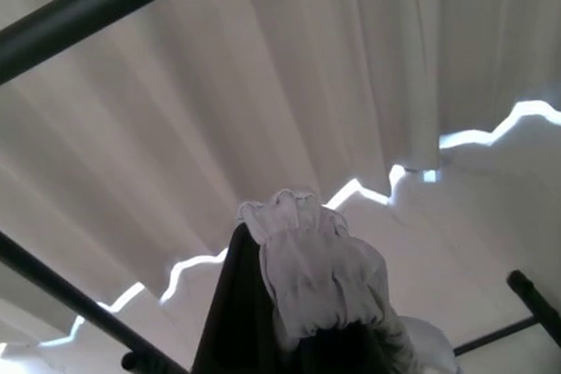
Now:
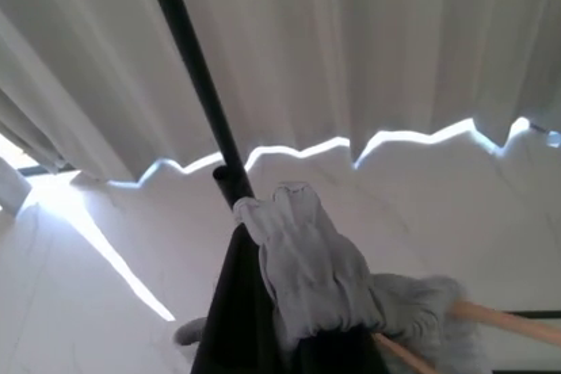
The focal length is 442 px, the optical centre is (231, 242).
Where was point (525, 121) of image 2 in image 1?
[399, 167]
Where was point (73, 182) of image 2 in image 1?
[4, 354]
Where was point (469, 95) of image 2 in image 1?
[341, 158]
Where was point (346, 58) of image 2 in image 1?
[224, 168]
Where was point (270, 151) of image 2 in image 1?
[188, 264]
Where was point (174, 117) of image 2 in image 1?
[83, 264]
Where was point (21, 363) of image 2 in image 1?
out of view
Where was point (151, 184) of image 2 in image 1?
[83, 333]
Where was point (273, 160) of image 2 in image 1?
[193, 273]
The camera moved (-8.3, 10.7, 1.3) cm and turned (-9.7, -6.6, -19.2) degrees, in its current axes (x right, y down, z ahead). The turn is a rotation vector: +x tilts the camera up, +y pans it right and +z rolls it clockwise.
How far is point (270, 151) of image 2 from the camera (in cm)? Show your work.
Match in image 1: (188, 264)
Lens distortion: small
Corrected for the turn = (188, 264) rotated by (9.7, 6.6, 19.2) degrees = (246, 183)
Disparity in y = 183 - 151 = 32 px
Pixels from centre = 183 - 242 = -59 px
Depth = (focal length × move down - pixels from centre × move ahead) / disparity = (442 × 10.7 - (-59) × 1.3) / 32 = (4729.4 - (-76.7)) / 32 = 4806.1 / 32 = 150.2 cm
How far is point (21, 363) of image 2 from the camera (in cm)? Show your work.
Match in image 1: out of view, so can't triangulate
Depth by eye ≈ 139.4 cm
